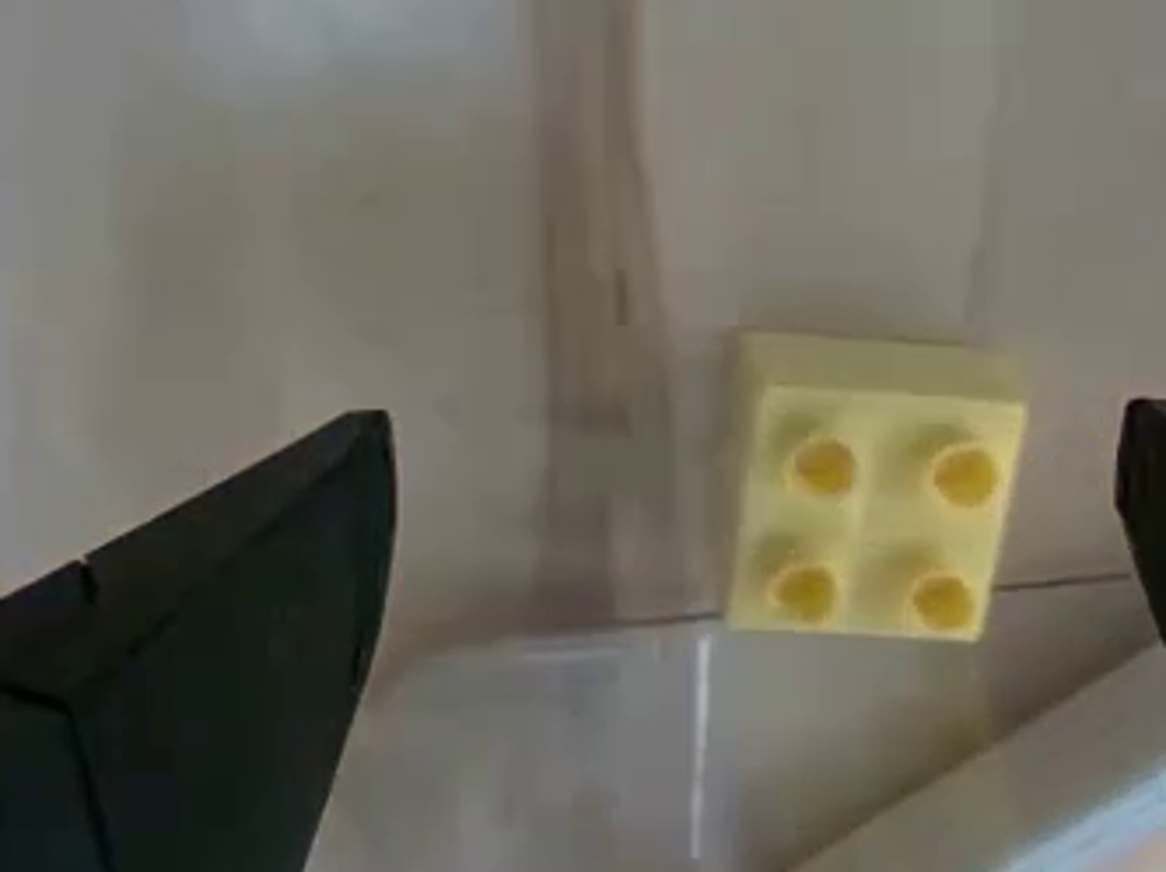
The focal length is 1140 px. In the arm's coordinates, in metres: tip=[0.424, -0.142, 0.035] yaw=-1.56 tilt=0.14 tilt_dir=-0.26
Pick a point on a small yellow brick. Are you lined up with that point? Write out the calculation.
Small yellow brick: pixel (880, 421)
Where the gripper would land: (742, 335)
Error right in the picture: about 0.017 m
Error up in the picture: about -0.008 m
Picture right, in the arm's axes = (cos(yaw), sin(yaw)) = (cos(-1.56), sin(-1.56)) = (0.011, -1.000)
Picture up, in the arm's axes = (-sin(yaw), cos(yaw)) = (1.000, 0.011)
Move = error right * picture right + error up * picture up = 0.017 * (0.011, -1.000) + (-0.008) * (1.000, 0.011) = (-0.008, -0.017) m
Goal = tip + move = (0.424, -0.142) + (-0.008, -0.017) = (0.416, -0.159) m
Length of the move = sqrt((-0.008)^2 + (-0.017)^2) = 0.019 m
Lined up (within 0.02 m)? 0.019 < 0.02, so yes
